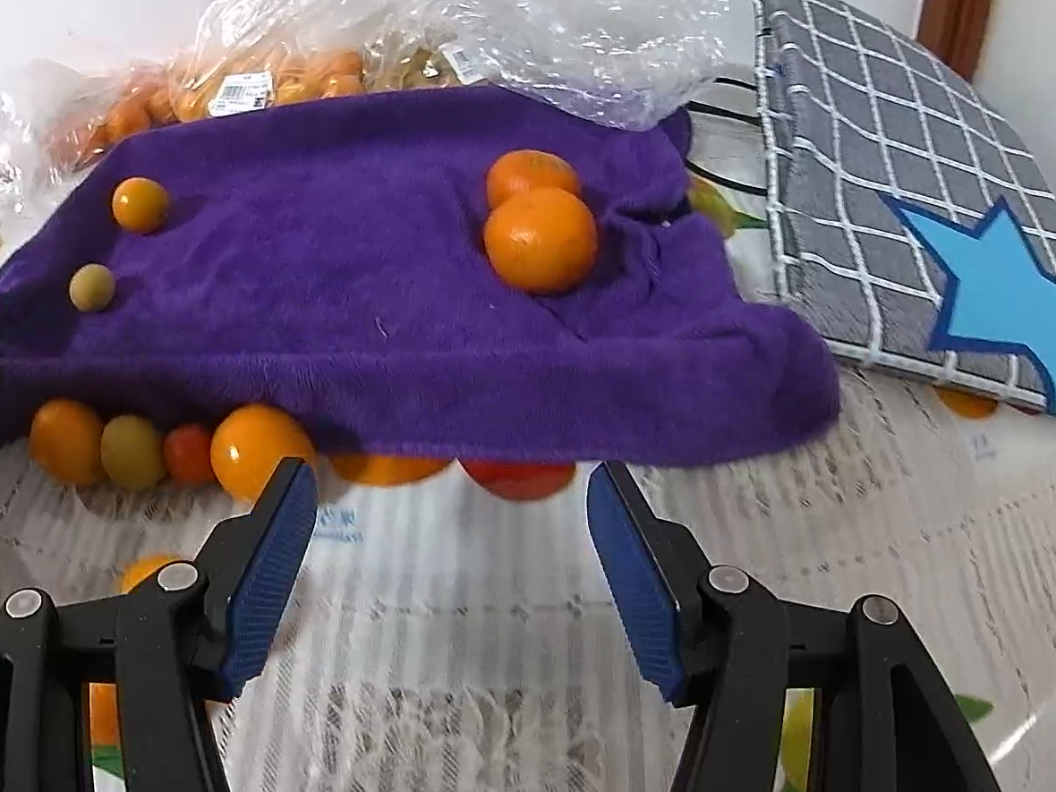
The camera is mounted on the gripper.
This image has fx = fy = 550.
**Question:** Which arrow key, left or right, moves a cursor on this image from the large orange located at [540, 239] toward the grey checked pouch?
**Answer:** Right

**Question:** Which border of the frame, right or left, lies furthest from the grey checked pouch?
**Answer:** Left

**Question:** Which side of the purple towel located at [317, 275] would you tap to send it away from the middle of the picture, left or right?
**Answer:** Right

